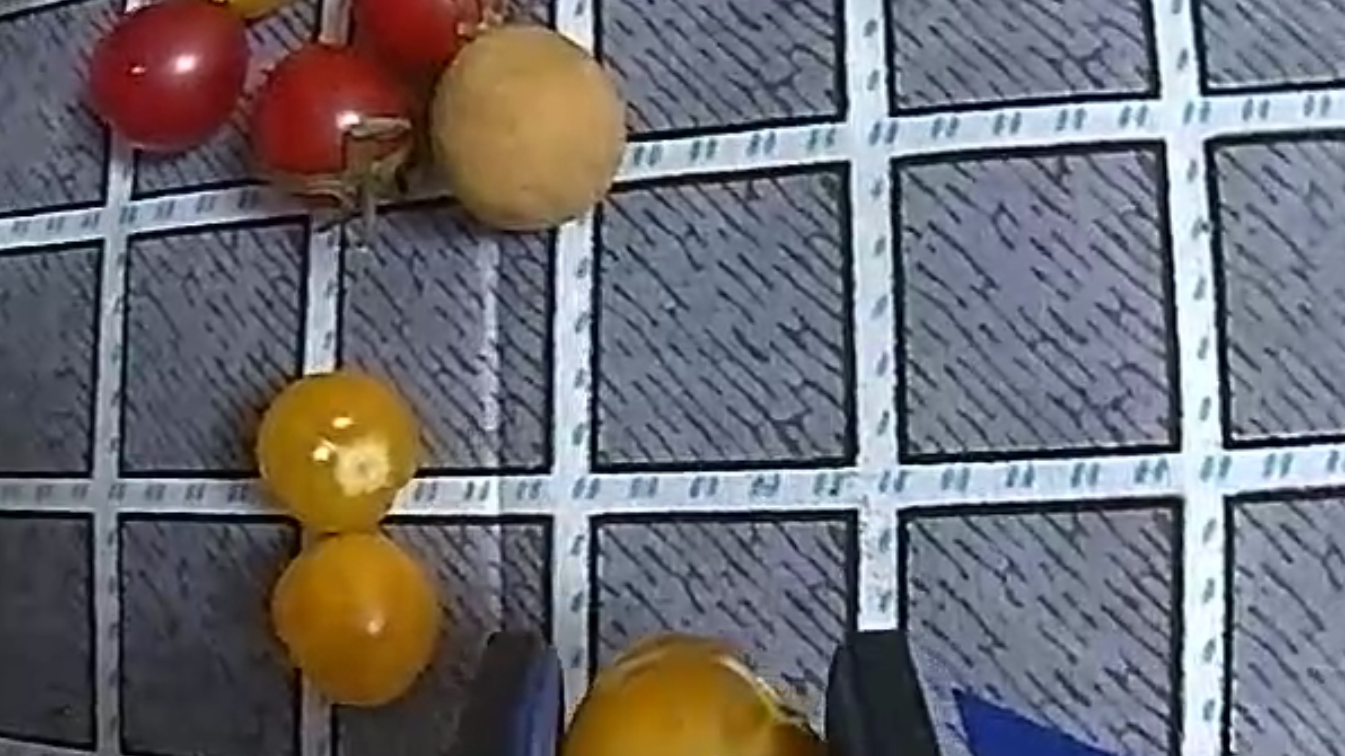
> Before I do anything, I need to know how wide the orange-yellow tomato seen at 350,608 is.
2.2cm
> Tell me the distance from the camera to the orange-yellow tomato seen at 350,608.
16.5cm
